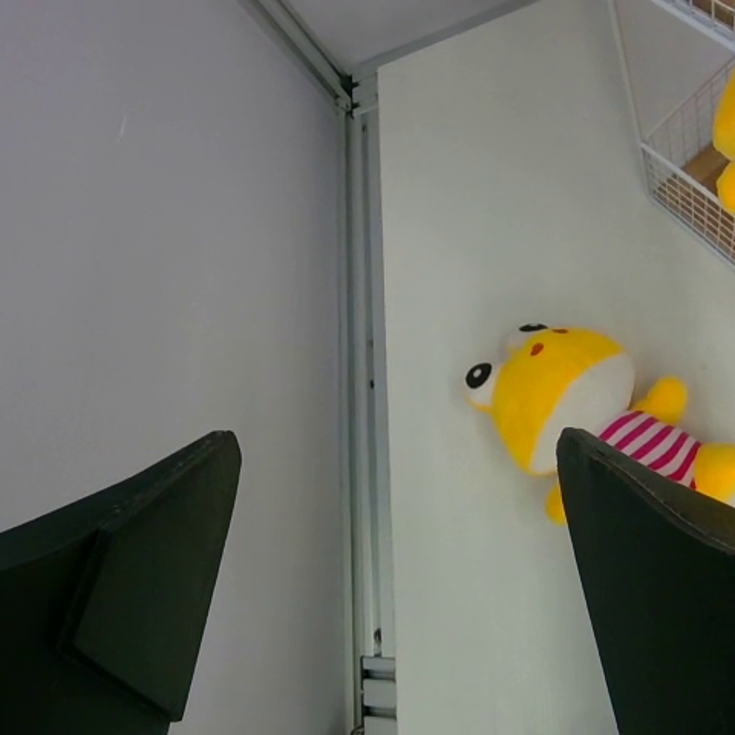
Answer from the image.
Prompt: Estimate the distance between the fingertips and the yellow toy at [562, 378]. Roughly is fine. Reply in plain English.
Response: Around 28 cm to the yellow toy at [562, 378].

